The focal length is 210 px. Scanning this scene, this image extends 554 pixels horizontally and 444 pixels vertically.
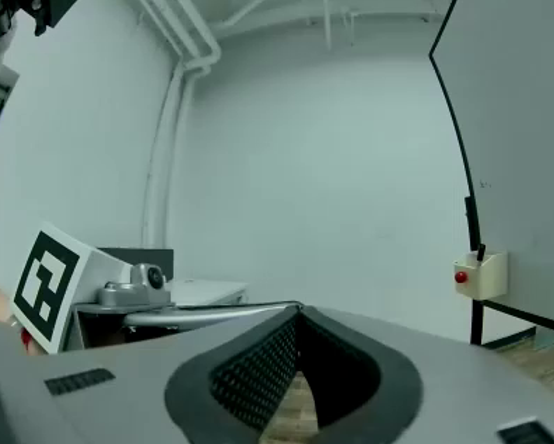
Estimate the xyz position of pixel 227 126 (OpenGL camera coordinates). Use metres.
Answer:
(-0.538, 0.992, -2.079)

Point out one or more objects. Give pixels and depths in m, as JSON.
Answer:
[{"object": "box", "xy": [481, 273], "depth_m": 0.405}]

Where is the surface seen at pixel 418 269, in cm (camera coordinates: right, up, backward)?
(115.9, -41.9, -152.7)

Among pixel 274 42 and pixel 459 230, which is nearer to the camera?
pixel 459 230

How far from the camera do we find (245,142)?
2.00 m

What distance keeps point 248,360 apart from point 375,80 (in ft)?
8.00

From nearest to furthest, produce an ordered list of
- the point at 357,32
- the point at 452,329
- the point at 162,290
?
the point at 162,290 → the point at 452,329 → the point at 357,32

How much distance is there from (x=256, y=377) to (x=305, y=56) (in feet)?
8.85

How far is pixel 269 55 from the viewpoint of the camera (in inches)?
81.27

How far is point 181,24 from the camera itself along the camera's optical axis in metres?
1.55

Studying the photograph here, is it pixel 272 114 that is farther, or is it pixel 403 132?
pixel 272 114

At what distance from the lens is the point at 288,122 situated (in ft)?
6.26

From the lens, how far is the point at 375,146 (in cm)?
168.5

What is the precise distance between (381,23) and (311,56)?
1098 millimetres

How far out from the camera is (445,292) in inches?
57.18

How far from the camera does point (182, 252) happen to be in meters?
2.05

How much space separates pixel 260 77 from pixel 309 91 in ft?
2.02

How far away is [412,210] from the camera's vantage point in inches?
61.85
